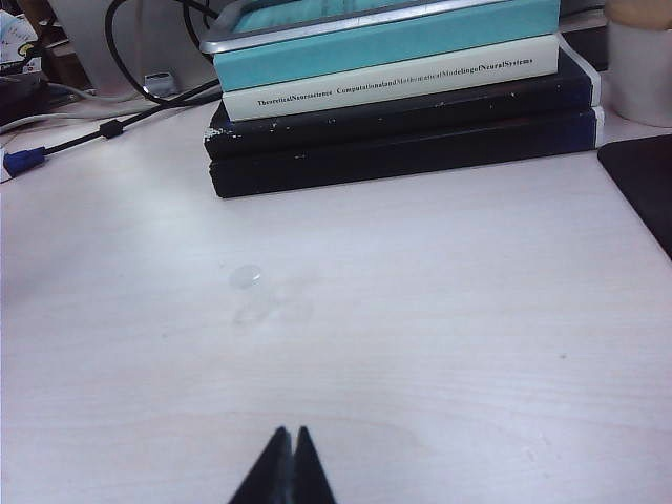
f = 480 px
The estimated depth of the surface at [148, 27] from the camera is 55.7cm.
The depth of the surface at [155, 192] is 41.9cm.
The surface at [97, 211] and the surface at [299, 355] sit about 26.1cm from each other.
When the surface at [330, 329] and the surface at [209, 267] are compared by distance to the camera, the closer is the surface at [330, 329].
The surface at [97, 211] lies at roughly 41.0cm from the camera.
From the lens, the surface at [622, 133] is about 35.5cm away.
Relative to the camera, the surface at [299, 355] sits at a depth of 25.1cm.
